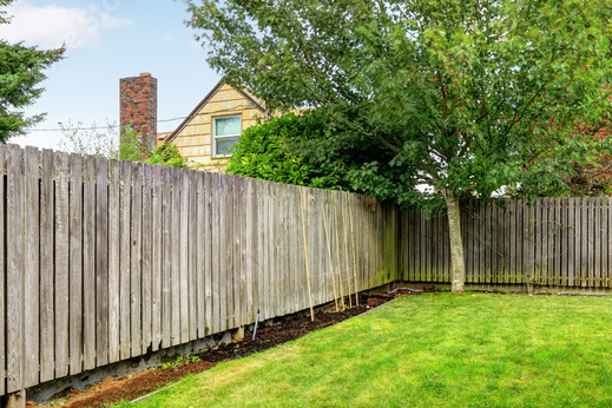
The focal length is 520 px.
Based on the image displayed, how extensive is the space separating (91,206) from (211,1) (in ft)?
18.6

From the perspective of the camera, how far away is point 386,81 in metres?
6.86

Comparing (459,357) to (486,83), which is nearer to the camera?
(459,357)

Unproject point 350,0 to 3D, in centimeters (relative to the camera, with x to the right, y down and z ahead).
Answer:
(69, -288, 761)

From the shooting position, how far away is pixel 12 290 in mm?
3308

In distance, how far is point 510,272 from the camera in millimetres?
8920

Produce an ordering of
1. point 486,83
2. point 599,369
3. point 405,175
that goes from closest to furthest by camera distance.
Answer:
point 599,369, point 486,83, point 405,175

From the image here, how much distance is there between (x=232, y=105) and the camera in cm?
1488

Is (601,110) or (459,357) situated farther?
(601,110)

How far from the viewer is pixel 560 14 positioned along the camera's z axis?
21.1 ft

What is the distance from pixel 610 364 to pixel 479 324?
1.86 meters

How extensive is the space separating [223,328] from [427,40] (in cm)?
455

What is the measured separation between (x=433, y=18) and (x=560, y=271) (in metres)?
4.78

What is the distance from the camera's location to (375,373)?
152 inches

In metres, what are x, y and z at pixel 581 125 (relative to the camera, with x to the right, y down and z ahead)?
(5.19, -1.48, 9.21)

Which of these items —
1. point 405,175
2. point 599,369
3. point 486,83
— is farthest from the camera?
point 405,175

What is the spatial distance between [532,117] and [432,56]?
1.66 m

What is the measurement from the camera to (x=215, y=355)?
4.85m

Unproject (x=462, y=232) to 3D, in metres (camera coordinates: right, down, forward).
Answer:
(2.92, 0.54, 9.31)

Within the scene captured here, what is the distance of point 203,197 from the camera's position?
4950mm

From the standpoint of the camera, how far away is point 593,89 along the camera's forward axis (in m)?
6.66

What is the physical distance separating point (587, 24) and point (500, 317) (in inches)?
159

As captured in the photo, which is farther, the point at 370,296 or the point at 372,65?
the point at 370,296
